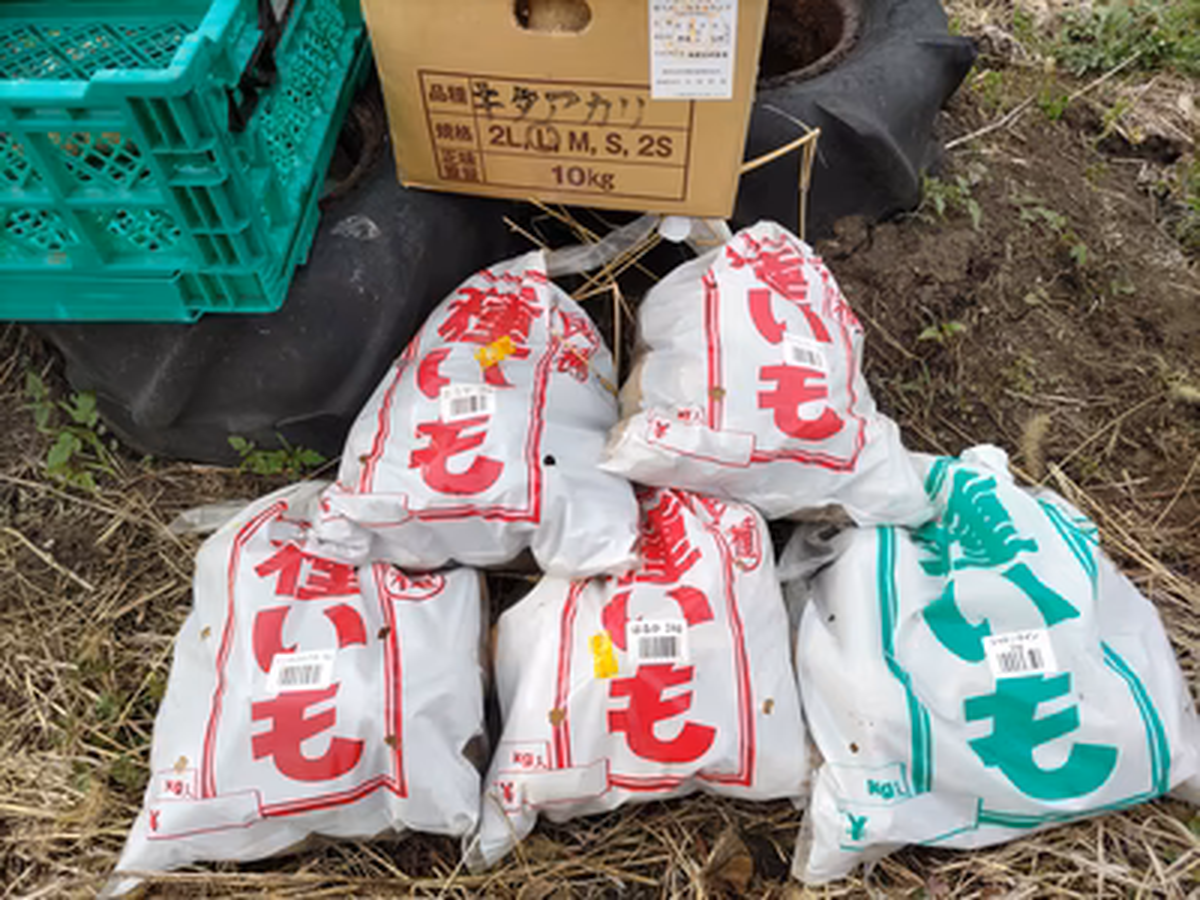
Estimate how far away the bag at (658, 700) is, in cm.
71.5
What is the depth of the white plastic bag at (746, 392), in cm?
81.0
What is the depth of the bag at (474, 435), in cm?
79.0
